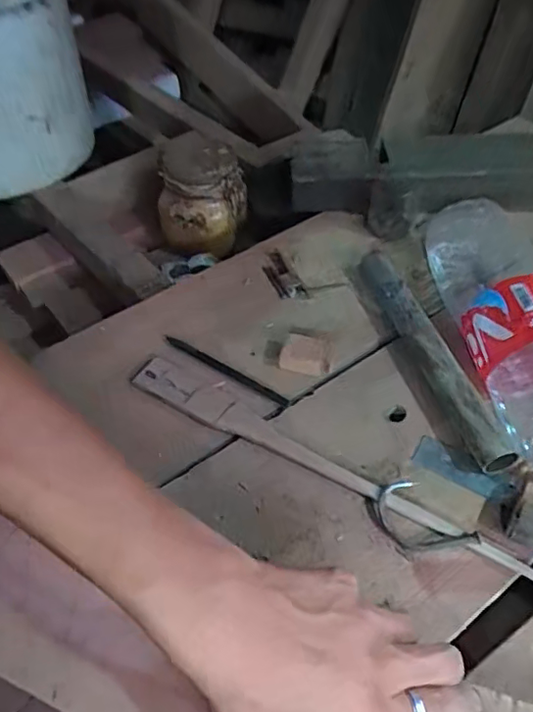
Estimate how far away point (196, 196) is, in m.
0.70
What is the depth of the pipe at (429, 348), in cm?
51.3
